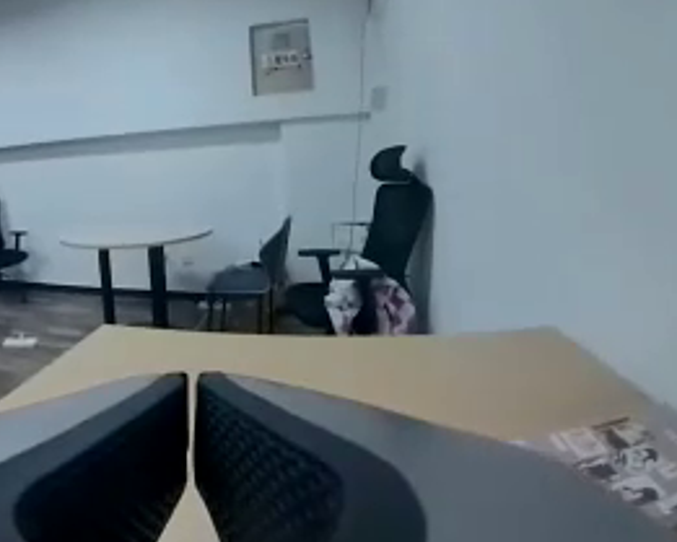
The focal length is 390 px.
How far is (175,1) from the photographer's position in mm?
2434

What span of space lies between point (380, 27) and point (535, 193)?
2106mm

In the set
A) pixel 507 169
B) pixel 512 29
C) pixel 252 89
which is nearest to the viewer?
pixel 512 29

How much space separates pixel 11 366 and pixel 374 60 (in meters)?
3.233

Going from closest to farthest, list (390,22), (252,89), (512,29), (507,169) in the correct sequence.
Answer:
(512,29) < (507,169) < (390,22) < (252,89)

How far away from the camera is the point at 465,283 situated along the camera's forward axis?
1.505 m

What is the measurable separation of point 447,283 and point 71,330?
245.5 cm

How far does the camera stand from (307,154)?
2.894 meters

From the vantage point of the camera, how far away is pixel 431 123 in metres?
1.738

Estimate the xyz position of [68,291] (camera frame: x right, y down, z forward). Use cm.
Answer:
(-249.2, 30.8, 314.1)

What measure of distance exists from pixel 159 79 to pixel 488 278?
2.747 m

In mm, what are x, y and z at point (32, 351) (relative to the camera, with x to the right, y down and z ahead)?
(-1889, 628, 2028)

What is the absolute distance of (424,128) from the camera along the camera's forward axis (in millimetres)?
1883

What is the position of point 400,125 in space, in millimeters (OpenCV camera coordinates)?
(407, -849, 2324)

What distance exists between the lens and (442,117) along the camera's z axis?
5.256ft

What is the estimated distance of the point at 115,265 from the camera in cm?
311.3

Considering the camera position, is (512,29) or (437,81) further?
(437,81)

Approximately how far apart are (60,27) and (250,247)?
2.631m

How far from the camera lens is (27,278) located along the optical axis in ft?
10.016

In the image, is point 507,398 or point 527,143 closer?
point 507,398

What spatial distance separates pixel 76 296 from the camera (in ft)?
10.051

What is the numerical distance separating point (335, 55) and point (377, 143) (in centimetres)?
74.1
